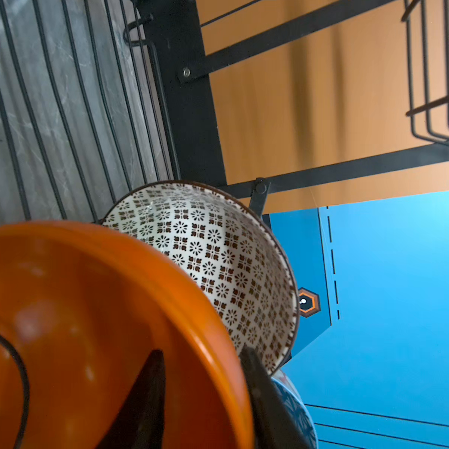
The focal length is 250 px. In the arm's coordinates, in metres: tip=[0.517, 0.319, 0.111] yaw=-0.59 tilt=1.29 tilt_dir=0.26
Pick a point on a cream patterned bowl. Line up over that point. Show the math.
Cream patterned bowl: at (207, 248)
Spot straight below the gripper: (135, 355)
Error right in the image ≈ 0.066 m
Error up in the image ≈ 0.056 m
Image right, in the arm's axes = (cos(yaw), sin(yaw)) = (cos(-0.59), sin(-0.59)) = (0.831, -0.556)
Image up, in the arm's axes = (-sin(yaw), cos(yaw)) = (0.556, 0.831)
Move = error right × image right + error up × image up = 0.066 × (0.831, -0.556) + 0.056 × (0.556, 0.831) = (0.086, 0.010) m
Target = tip + move = (0.517, 0.319) + (0.086, 0.010) = (0.603, 0.329) m
Distance to move = √(0.086² + 0.010²) = 0.087 m
Already lined up (within 0.02 m)? 0.087 ≥ 0.02, so no
